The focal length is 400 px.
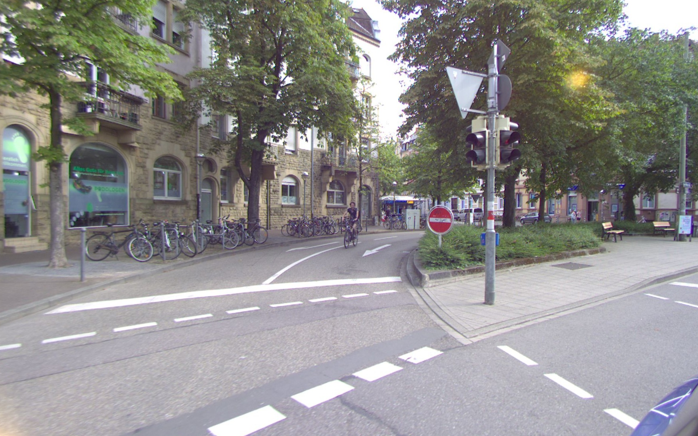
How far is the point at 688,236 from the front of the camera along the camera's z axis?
19.4 m

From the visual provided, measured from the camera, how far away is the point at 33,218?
12.4 m

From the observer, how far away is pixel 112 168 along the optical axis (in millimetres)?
16960

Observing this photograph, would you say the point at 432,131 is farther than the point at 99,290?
Yes

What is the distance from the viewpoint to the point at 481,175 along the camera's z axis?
14.0 meters

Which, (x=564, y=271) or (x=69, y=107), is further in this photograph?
(x=69, y=107)

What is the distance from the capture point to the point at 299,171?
28.4 meters

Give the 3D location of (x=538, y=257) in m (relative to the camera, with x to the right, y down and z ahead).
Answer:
(5.15, 1.04, 10.78)

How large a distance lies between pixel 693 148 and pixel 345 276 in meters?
24.0

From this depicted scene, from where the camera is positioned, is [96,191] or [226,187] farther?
[226,187]

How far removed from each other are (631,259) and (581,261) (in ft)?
6.09

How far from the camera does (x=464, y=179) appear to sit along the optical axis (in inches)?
543

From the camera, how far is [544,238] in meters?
12.2

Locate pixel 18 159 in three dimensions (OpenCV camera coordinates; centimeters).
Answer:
(-1010, -172, 1198)

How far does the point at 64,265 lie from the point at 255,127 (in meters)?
12.5

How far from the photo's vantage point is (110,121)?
14.6m

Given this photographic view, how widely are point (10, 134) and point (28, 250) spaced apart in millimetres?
3424

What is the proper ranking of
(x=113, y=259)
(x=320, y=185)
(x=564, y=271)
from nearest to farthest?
(x=564, y=271) < (x=113, y=259) < (x=320, y=185)

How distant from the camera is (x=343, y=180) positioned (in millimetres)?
31975

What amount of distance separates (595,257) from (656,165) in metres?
18.7

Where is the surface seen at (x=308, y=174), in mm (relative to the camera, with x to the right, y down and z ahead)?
(-2987, -3130, 29151)

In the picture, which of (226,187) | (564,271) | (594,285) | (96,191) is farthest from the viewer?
(226,187)

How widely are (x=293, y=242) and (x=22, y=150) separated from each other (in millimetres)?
10301
